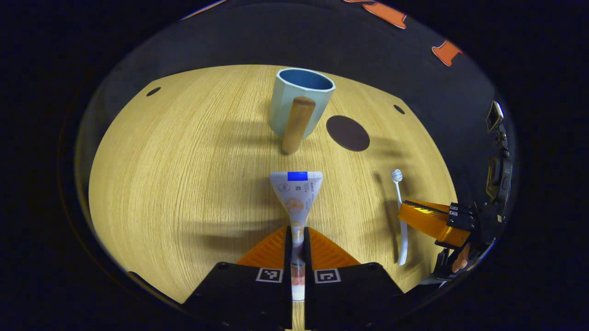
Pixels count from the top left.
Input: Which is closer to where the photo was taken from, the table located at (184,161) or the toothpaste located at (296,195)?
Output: The toothpaste.
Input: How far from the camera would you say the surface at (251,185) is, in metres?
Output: Approx. 0.18 metres.
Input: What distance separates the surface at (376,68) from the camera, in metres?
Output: Approx. 0.36 metres.
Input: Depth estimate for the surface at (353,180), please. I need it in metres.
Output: Approx. 0.21 metres.
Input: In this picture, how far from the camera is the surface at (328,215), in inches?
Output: Approx. 7 inches.
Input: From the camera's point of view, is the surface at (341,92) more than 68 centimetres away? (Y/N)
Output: N.
